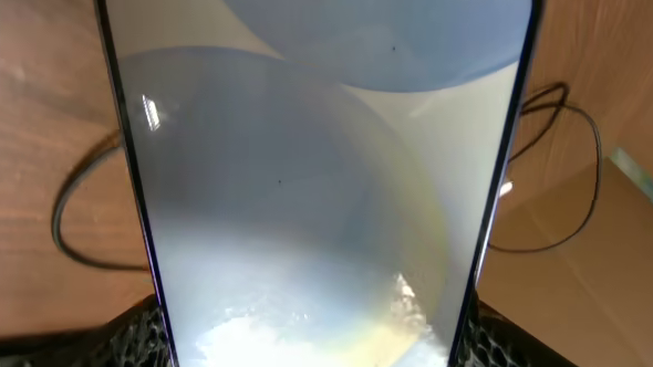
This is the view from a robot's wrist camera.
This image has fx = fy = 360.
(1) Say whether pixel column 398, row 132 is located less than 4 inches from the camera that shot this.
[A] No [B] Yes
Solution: B
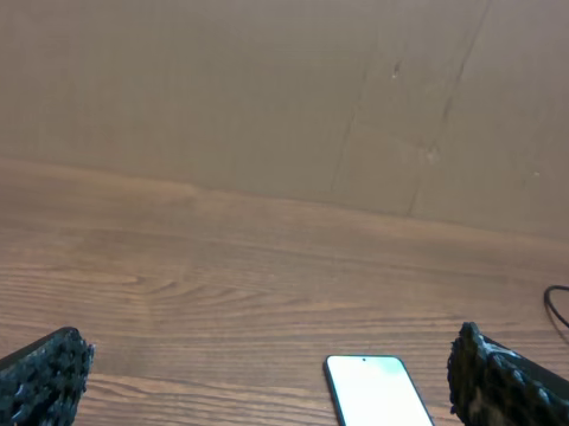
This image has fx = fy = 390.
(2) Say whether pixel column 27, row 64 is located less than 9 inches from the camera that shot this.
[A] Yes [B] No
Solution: B
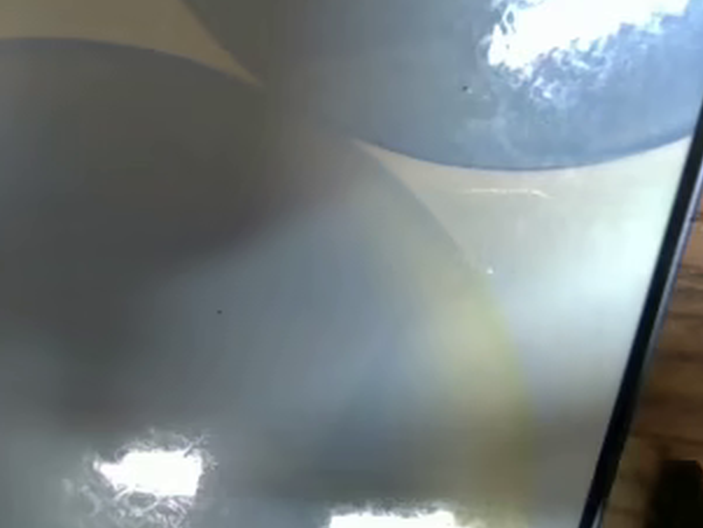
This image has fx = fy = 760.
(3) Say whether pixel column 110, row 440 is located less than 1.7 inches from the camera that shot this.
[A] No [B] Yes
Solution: A
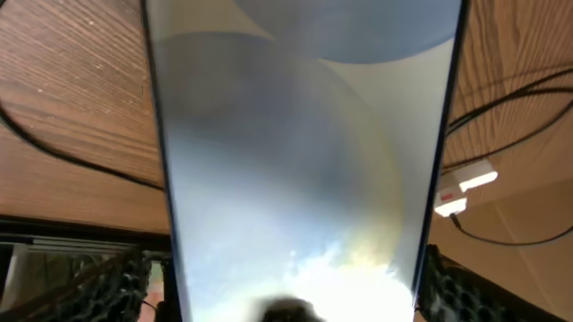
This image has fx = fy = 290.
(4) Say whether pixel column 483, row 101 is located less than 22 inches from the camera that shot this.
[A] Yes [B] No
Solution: A
